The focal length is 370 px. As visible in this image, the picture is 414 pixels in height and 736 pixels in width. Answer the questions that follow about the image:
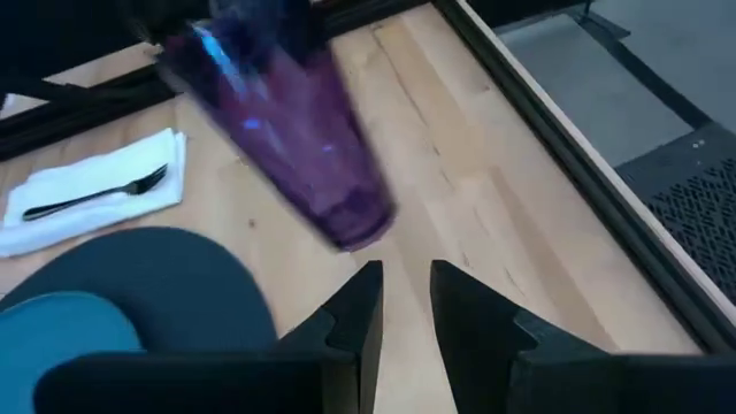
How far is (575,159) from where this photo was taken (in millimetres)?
360

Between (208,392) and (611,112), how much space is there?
1633mm

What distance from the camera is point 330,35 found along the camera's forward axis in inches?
21.94

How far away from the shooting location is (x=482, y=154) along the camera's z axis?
401 mm

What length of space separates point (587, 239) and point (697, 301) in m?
0.086

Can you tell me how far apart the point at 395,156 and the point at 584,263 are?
0.215 m

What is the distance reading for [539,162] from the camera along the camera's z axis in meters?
0.382

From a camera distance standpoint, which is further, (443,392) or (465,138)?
(465,138)

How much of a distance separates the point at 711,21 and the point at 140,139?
2047 millimetres

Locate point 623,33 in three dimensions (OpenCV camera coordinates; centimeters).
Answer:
(105.4, -73.0, 153.5)

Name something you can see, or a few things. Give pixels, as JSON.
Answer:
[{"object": "tilted purple cup", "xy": [293, 137]}]

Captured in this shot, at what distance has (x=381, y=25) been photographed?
55.1cm

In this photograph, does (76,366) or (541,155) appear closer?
(76,366)

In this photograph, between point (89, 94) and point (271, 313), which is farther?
point (89, 94)

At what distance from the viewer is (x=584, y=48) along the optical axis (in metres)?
1.534

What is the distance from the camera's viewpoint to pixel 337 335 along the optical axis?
63 mm

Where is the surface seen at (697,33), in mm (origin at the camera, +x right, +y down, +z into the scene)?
(1293, -695, 1464)

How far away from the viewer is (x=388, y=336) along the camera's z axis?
12.70 inches
